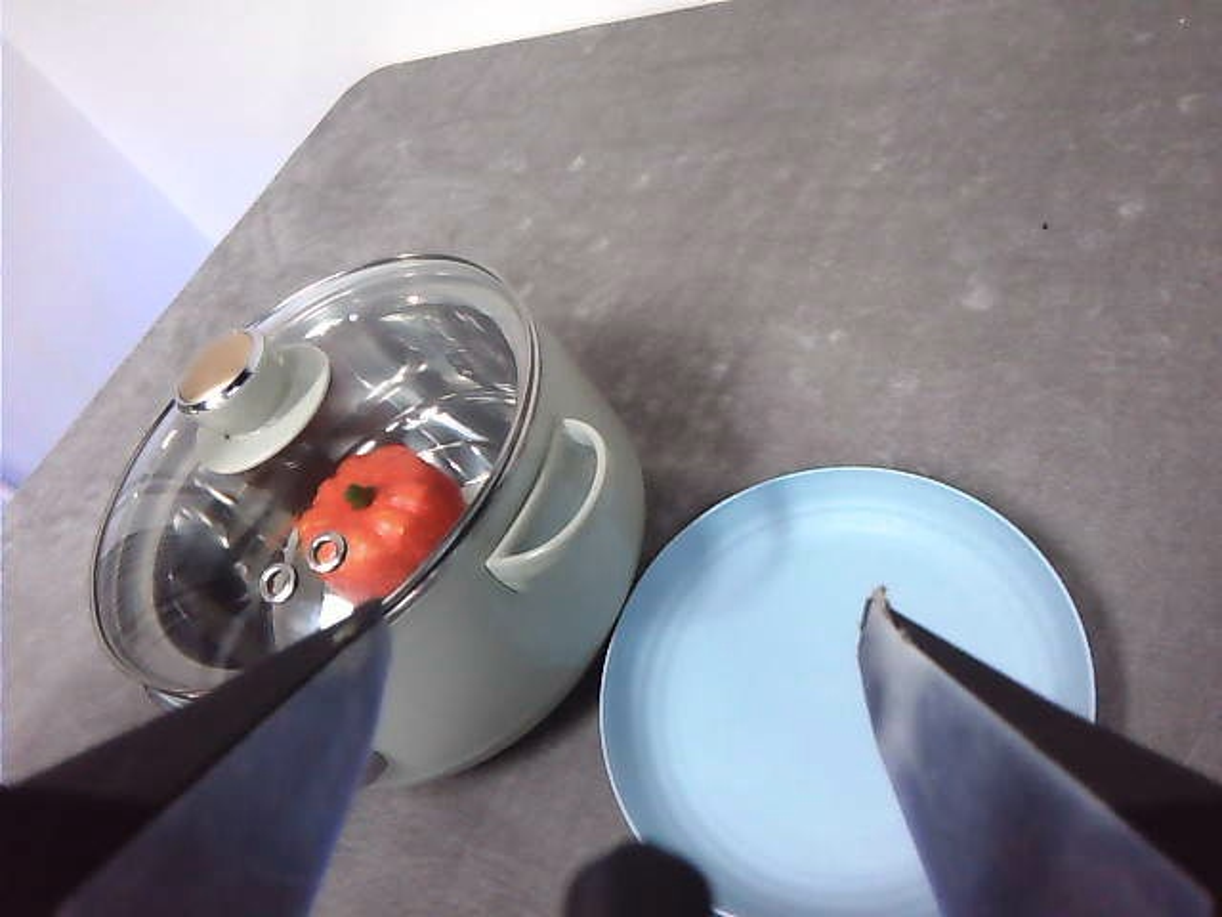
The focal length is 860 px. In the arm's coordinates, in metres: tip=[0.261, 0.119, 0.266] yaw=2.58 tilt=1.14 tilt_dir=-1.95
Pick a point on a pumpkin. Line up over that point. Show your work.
Pumpkin: pixel (379, 518)
Going straight down, the gripper lands: below the image
Error right in the image ≈ -0.177 m
Error up in the image ≈ 0.172 m
Image right, in the arm's axes = (cos(yaw), sin(yaw)) = (cos(2.58), sin(2.58)) = (-0.846, 0.533)
Image up, in the arm's axes = (-sin(yaw), cos(yaw)) = (-0.533, -0.846)
Move = error right * image right + error up * image up = -0.177 * (-0.846, 0.533) + 0.172 * (-0.533, -0.846) = (0.058, -0.240) m
New position = tip + move = (0.261, 0.119) + (0.058, -0.240) = (0.319, -0.121) m
Distance to move = sqrt(0.058^2 + (-0.240)^2) = 0.247 m
Lined up to begin with (within 0.02 m)? 0.247 >= 0.02, so no
